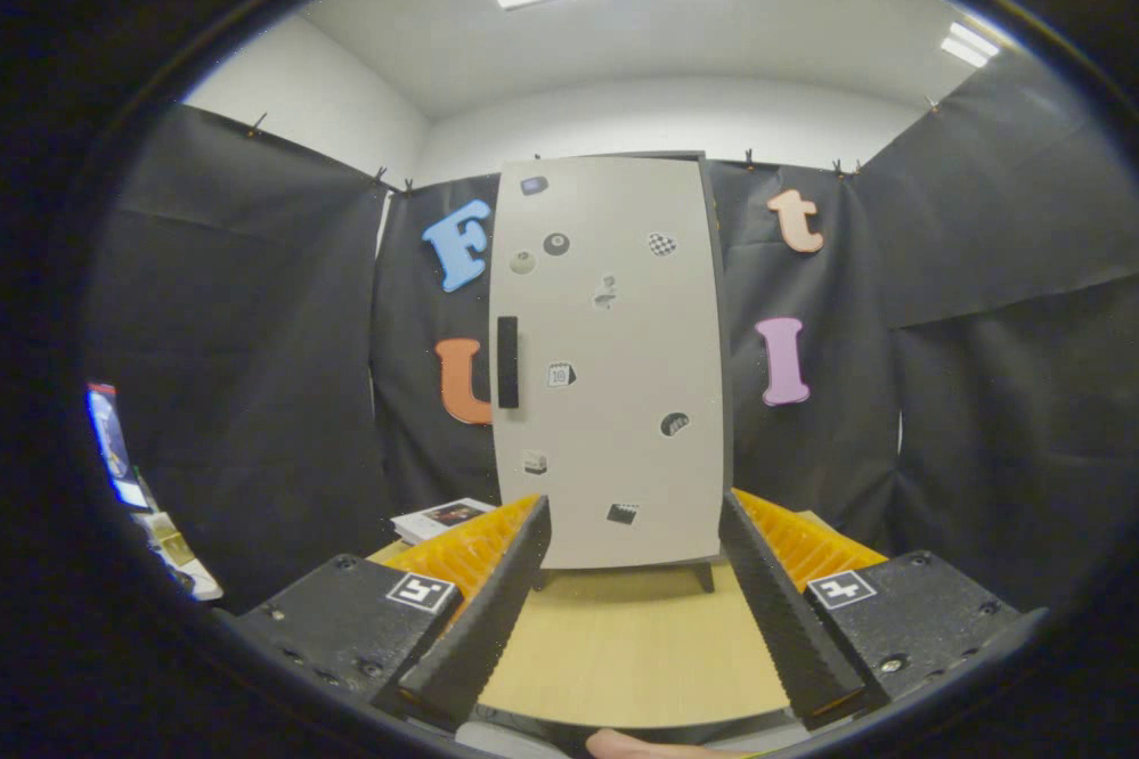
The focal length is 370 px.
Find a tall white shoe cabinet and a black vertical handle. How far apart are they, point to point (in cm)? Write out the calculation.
Tall white shoe cabinet: at (613, 360), depth ≈ 43.8 cm
Black vertical handle: at (507, 362), depth ≈ 43.1 cm
Offset in the image plane ≈ 12.9 cm
Depth offset = 43.8 - 43.1 = 0.7 cm
Total distance = sqrt(offset in the image plane^2 + depth offset^2) = sqrt(12.9^2 + 0.7^2) = 12.9 cm
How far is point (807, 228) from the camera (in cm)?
84.9
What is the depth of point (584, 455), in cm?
42.8
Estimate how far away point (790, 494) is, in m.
0.85
